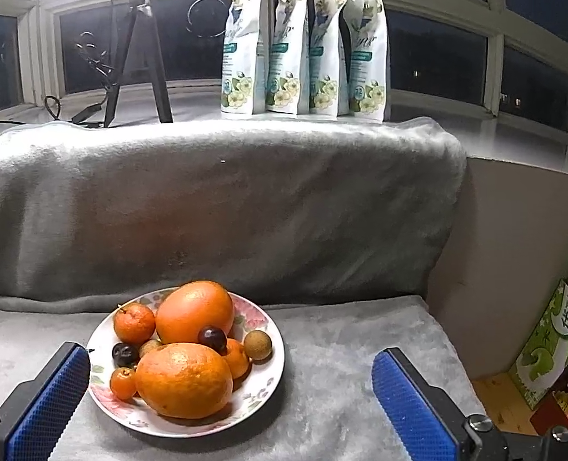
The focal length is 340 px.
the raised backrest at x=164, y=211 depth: 12.4 inches
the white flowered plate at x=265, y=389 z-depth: 9.8 inches
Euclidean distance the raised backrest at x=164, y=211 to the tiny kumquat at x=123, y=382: 6.5 inches
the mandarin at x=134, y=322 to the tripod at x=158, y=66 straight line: 11.0 inches
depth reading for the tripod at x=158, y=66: 13.4 inches
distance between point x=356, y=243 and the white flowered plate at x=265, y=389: 7.2 inches
